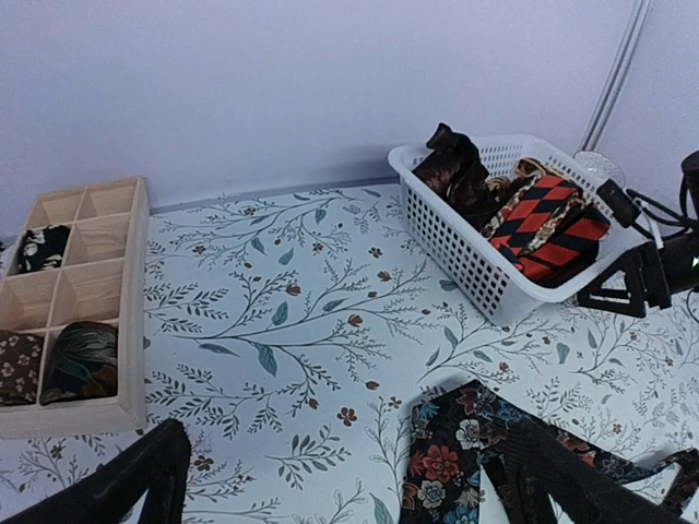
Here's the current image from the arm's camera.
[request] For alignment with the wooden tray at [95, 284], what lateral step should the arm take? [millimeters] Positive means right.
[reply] -256
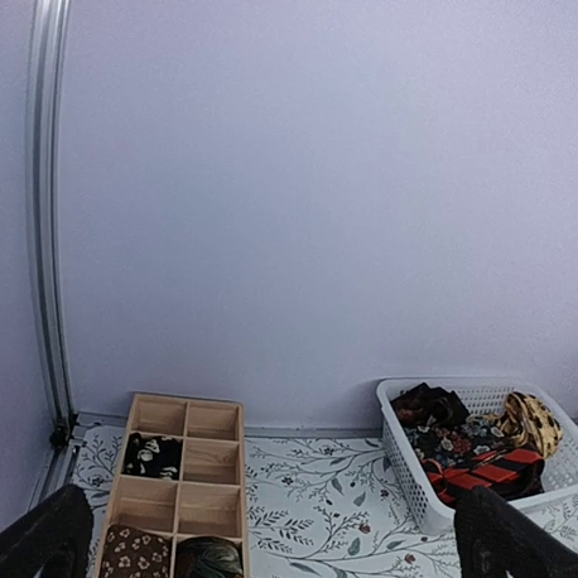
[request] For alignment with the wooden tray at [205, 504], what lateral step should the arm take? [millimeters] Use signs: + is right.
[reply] -82
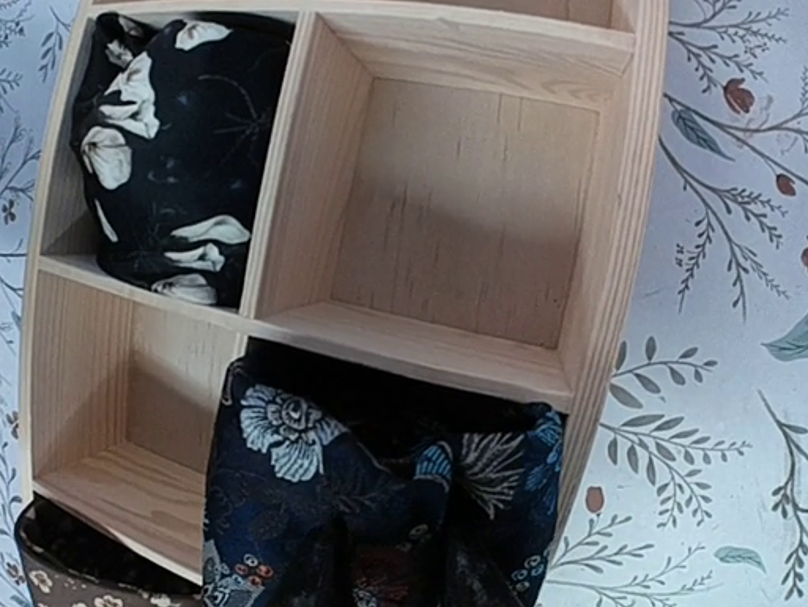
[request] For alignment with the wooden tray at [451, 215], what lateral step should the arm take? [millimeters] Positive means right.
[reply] 19
